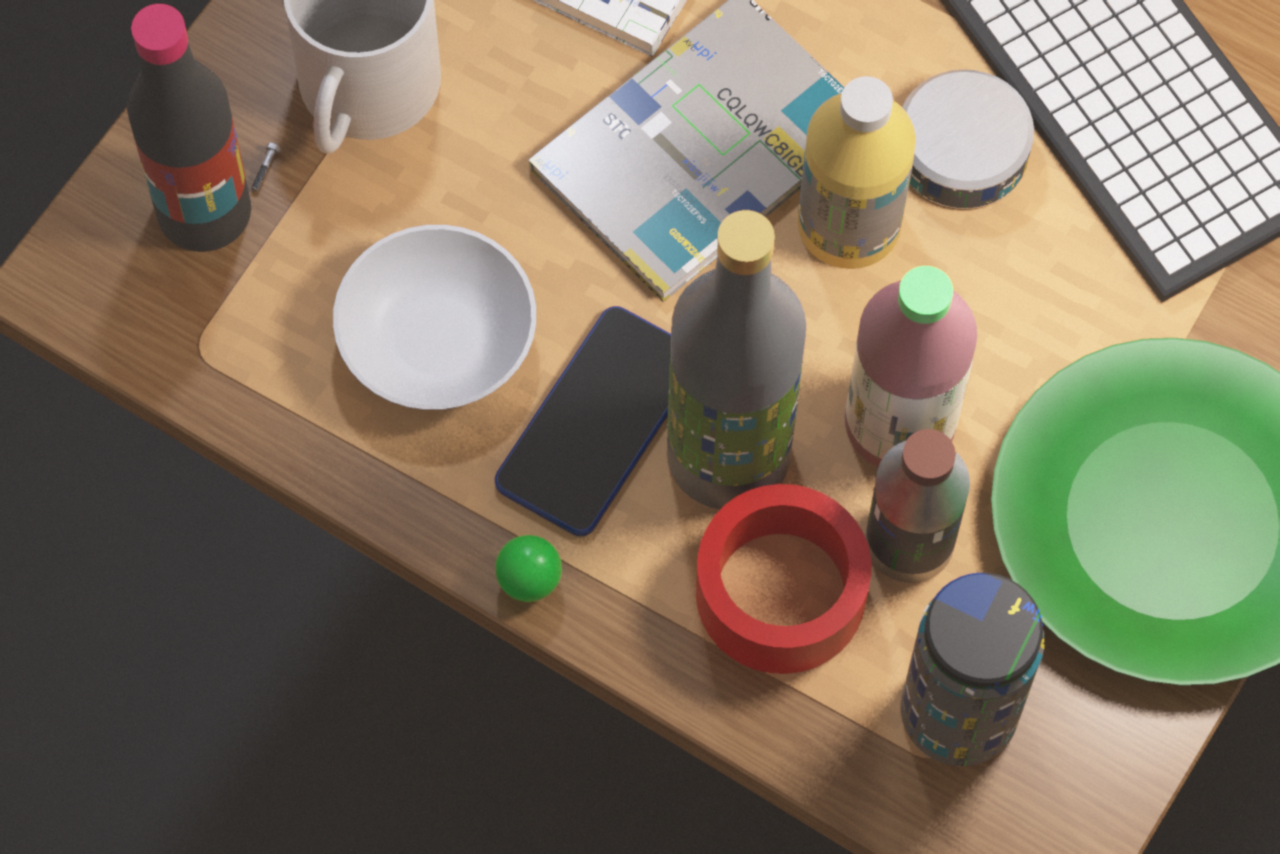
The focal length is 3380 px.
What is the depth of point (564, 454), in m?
2.06
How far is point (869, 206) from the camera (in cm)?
203.9
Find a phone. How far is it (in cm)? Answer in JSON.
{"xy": [592, 424], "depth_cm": 206.8}
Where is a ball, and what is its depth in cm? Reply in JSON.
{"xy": [528, 568], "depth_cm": 200.0}
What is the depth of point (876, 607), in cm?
203.1
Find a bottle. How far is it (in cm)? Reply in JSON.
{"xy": [909, 363], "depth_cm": 193.6}
